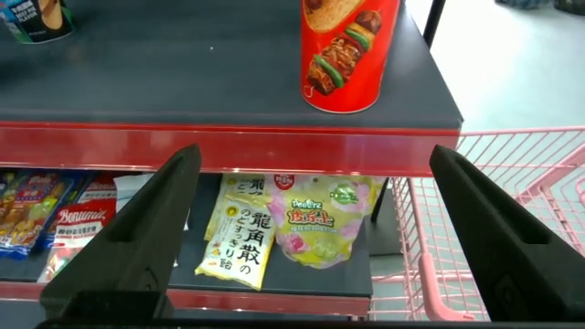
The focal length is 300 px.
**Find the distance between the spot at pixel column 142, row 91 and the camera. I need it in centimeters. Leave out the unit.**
26.2

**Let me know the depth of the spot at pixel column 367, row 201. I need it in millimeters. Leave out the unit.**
462

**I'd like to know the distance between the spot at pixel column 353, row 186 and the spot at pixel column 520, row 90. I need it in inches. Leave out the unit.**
79.4

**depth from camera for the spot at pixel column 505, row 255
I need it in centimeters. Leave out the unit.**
7.9

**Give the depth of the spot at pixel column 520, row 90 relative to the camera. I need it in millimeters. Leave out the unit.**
1860

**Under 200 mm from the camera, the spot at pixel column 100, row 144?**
no

